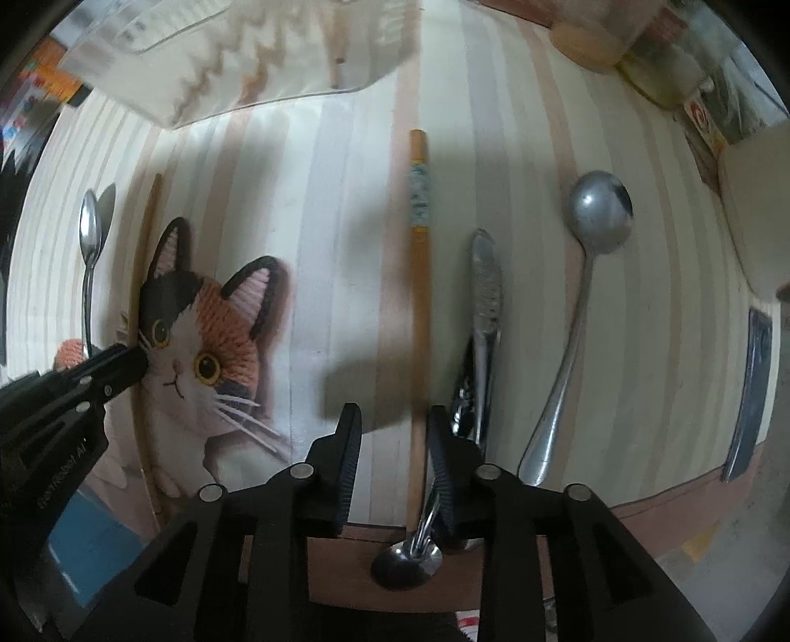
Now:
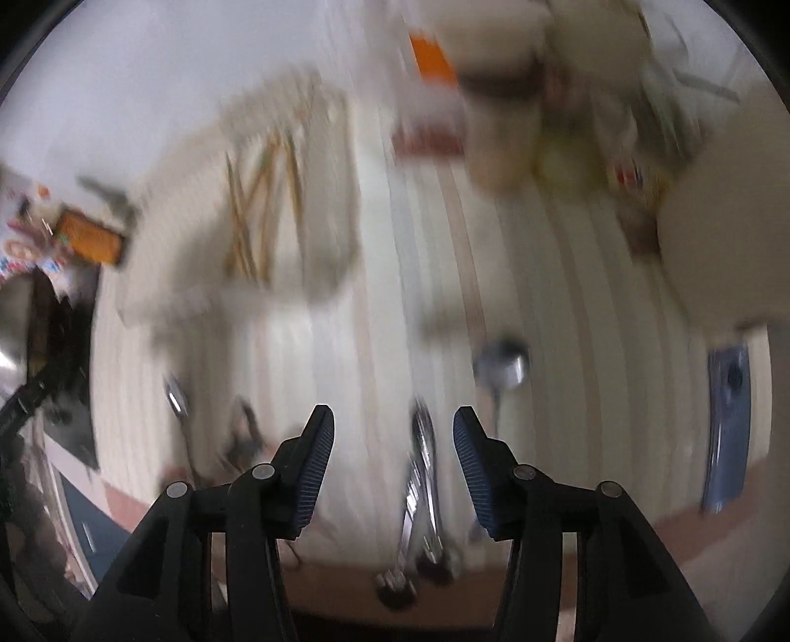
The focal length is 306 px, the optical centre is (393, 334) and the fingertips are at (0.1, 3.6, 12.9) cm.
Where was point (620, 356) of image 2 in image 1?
[696, 261]
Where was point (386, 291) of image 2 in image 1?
[451, 88]
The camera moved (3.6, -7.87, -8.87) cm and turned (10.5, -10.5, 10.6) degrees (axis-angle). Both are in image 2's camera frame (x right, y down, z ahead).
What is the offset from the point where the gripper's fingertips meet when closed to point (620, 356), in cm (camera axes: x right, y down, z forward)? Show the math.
Same point in image 1: (696, 261)
Lens distortion: too large to triangulate
Depth ≈ 17.8 cm
Right of the camera ≈ 16.6 cm
Down from the camera ≈ 1.6 cm
From the fingertips = (right, down, depth) − fingertips = (16.6, 1.6, 17.8) − (0.1, 3.6, 12.9) = (16.5, -2.0, 4.9) cm
Would closing now pinch that exact spot? no
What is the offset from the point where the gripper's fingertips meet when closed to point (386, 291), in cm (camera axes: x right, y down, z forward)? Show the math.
Same point in image 1: (451, 88)
Lens distortion: too large to triangulate
Depth ≈ 22.4 cm
Right of the camera = (x − centre x) × depth / focal length = (386 − 393) × 22.4 / 306 = -0.5 cm
Down from the camera = (y − centre y) × depth / focal length = (291 − 334) × 22.4 / 306 = -3.1 cm
From the fingertips = (right, down, depth) − fingertips = (-0.5, -3.1, 22.4) − (0.1, 3.6, 12.9) = (-0.6, -6.7, 9.5) cm
Would closing now pinch that exact spot? no
